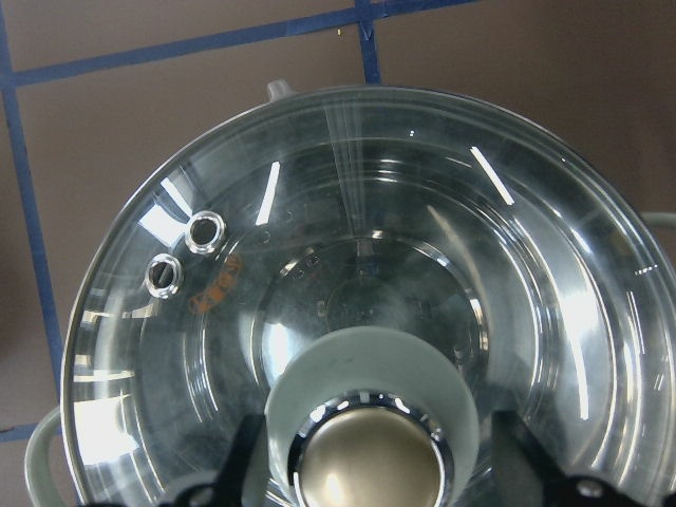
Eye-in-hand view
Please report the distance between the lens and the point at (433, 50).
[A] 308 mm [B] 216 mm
A
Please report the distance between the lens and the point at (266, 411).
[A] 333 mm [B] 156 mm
B
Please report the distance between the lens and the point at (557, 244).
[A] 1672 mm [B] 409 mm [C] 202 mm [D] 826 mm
C
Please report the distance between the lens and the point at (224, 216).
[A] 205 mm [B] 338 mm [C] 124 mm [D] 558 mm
A
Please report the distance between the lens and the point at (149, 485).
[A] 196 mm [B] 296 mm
A
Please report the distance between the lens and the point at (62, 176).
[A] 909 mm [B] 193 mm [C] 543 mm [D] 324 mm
D
